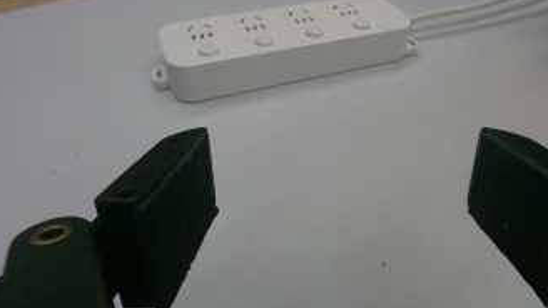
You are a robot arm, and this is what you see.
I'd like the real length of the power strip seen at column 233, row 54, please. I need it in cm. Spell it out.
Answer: nineteen centimetres
